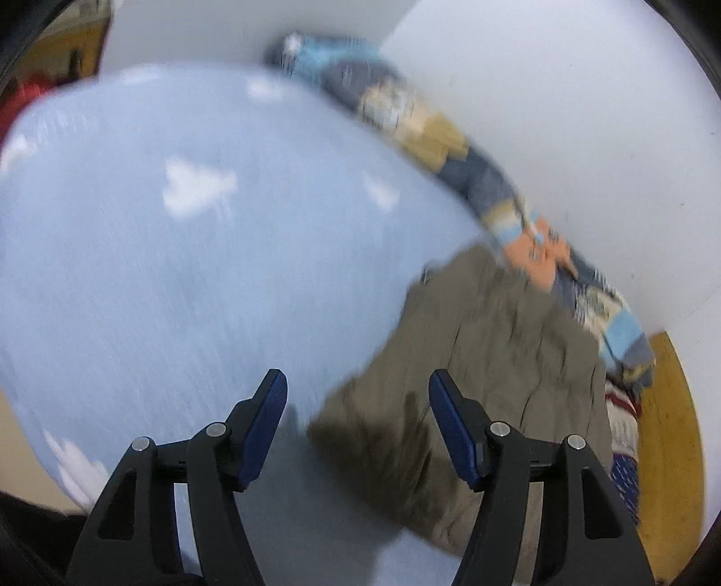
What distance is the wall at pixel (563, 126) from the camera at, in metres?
Roughly 0.659 meters
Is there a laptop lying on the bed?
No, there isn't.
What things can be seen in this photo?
A bed with a light blue star-patterned sheet, a crumpled olive-brown garment, a colorful patterned cloth along the edge, a pale wall, some wood and black gripper fingers.
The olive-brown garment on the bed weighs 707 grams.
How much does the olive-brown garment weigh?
707 grams
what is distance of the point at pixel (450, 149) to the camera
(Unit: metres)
Roughly 0.576 meters
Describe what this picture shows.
A robot gripper reaches toward a wrinkled olive-brown piece of clothing lying on a light blue bed sheet with white stars, next to a pale wall.
